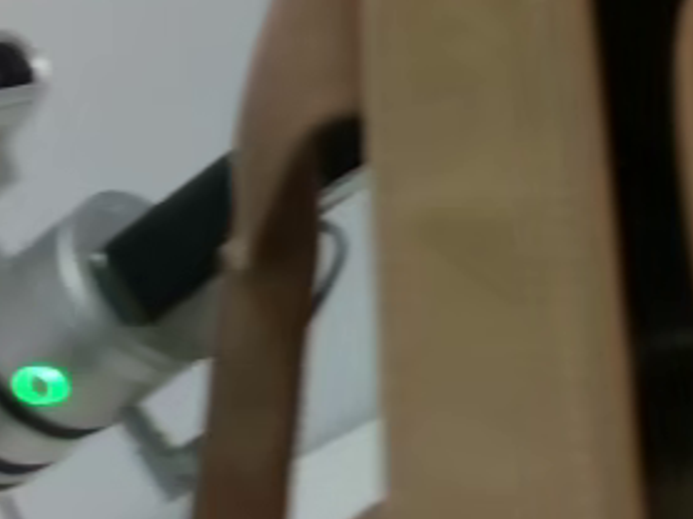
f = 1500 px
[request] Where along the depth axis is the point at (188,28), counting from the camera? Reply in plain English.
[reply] The estimated depth of the point at (188,28) from the camera is 92.4 cm.
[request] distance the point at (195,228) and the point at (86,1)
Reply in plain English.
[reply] The distance of the point at (195,228) from the point at (86,1) is about 55.5 cm.
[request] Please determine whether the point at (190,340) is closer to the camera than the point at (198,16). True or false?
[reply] true
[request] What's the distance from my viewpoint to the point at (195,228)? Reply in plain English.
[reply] The photo places the point at (195,228) at a depth of 37.3 cm.
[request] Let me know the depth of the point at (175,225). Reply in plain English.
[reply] From the viewpoint of this photo, the point at (175,225) is 37.6 cm away.
